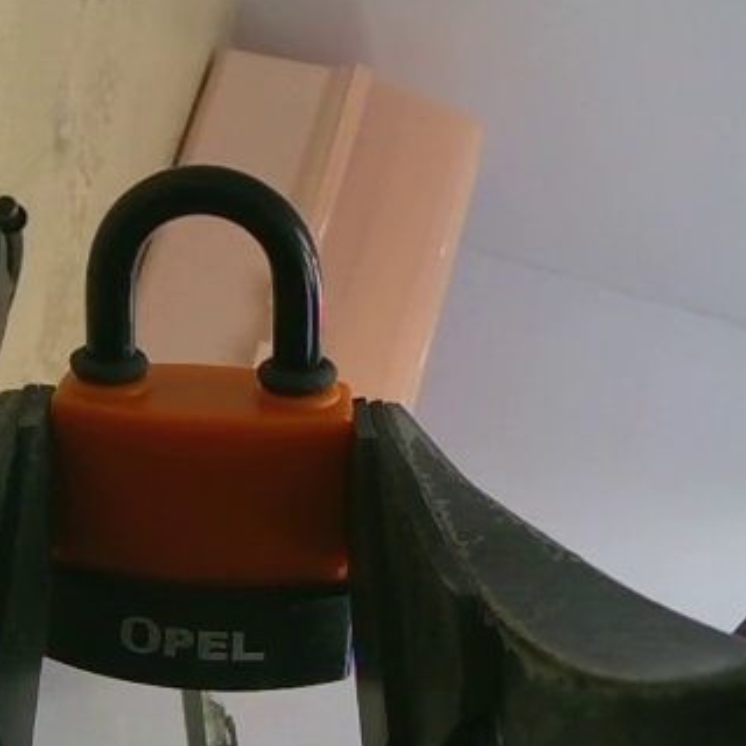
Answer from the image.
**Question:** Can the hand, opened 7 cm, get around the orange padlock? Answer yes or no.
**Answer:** Yes

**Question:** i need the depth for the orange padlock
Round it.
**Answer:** 13 cm

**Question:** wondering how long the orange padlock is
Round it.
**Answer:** 7 cm

